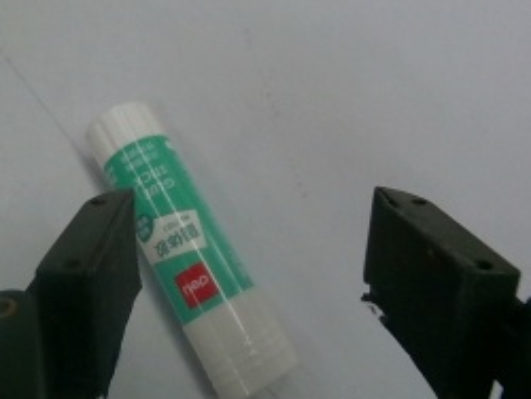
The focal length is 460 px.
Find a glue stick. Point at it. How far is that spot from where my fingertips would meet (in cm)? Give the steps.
Where the fingertips would meet: pixel (248, 223), depth ≈ 11.2 cm
Glue stick: pixel (187, 262), depth ≈ 13.7 cm
Forward = object depth − fingertip depth = 13.7 − 11.2 = 2.5 cm
Right of the fingertips ≈ -1.6 cm
Down from the fingertips ≈ 1.3 cm
Straight-line distance = √(forward² + right² + down²) = √(2.5² + (-1.6)² + 1.3²) = 3.2 cm
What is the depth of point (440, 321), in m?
0.075
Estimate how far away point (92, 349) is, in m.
0.073
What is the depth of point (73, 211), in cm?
16.3
